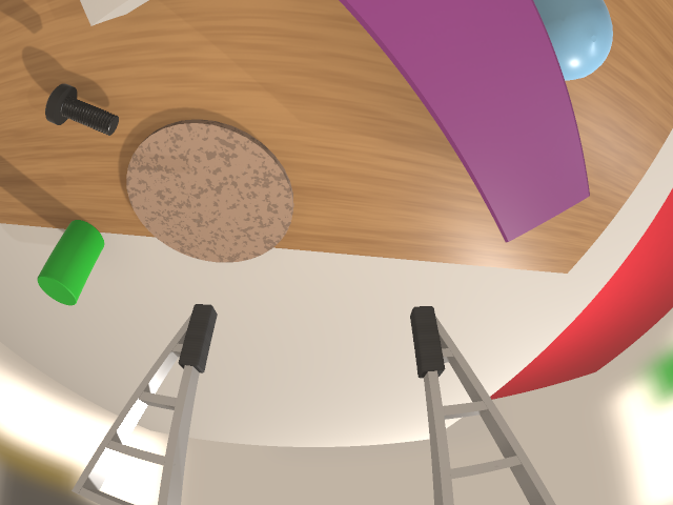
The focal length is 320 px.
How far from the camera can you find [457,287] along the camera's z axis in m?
0.221

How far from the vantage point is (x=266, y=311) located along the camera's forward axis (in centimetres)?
23.8

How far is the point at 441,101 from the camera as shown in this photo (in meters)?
0.067

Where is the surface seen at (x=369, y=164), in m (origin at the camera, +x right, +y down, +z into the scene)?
(0.015, -0.041, 0.143)

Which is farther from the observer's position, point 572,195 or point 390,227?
point 390,227

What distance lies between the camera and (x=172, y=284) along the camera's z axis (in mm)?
211

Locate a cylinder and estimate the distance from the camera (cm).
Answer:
[70, 262], 14.1 cm

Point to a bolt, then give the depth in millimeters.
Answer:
(78, 110), 96 millimeters

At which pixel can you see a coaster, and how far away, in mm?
(210,190), 146 mm

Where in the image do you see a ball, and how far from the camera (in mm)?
(577, 34), 57 mm

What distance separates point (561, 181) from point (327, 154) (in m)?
0.097

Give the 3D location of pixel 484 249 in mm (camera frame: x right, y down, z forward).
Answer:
(96, -2, 190)

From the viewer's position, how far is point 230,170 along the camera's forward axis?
0.138 m

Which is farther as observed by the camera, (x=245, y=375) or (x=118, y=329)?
(x=245, y=375)

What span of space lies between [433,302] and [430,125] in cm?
14.6

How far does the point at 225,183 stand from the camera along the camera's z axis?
0.143m

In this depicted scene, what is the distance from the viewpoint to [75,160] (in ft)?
0.416

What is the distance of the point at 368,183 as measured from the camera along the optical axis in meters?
0.151

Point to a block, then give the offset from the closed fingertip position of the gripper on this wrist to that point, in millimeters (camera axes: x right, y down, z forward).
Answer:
[490,98], offset (47, -59, -44)

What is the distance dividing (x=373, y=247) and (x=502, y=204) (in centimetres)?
10.0

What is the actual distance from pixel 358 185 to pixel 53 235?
221mm
